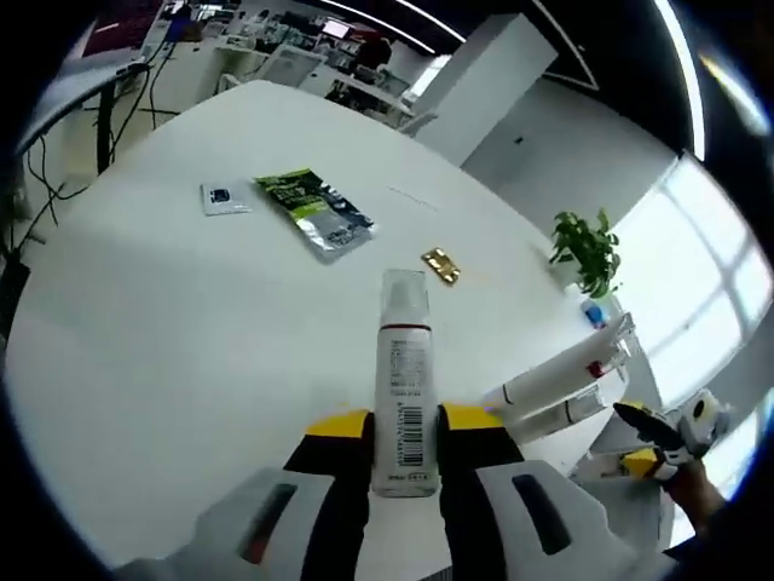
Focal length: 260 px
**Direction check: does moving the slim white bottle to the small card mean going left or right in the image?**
left

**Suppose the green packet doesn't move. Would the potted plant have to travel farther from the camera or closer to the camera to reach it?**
closer

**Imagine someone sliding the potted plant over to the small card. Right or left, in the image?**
left

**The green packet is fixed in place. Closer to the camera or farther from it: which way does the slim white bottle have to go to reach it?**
farther

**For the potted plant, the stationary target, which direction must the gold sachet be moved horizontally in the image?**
right

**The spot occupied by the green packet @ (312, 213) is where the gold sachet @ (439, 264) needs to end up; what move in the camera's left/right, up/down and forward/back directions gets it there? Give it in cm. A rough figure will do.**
17 centimetres left, 5 centimetres up and 10 centimetres back

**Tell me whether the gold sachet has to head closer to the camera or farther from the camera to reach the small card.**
closer

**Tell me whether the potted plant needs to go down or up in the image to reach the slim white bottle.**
down

